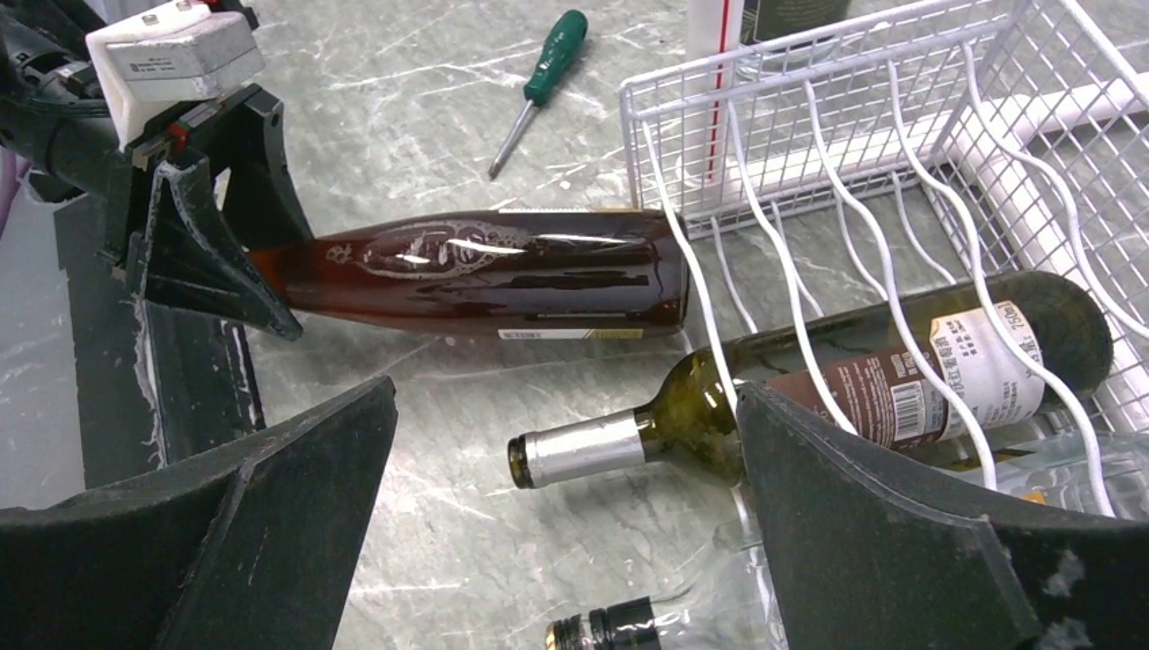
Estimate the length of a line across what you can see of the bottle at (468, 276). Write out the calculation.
Real size ≈ 6.8 cm
Endpoints: (468, 212), (469, 335)
Size in the image = √((469 - 468)² + (335 - 212)²) = 123 px
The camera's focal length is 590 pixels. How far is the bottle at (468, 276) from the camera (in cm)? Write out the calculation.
Depth = focal length · real size / size in the image = 590 · 6.8 / 123 = 32.6 cm
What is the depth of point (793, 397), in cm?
26.8
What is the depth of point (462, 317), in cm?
32.3
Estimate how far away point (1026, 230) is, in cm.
34.0
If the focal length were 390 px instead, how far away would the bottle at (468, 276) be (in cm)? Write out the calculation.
Depth = focal length · real size / size in the image = 390 · 6.8 / 123 = 21.6 cm
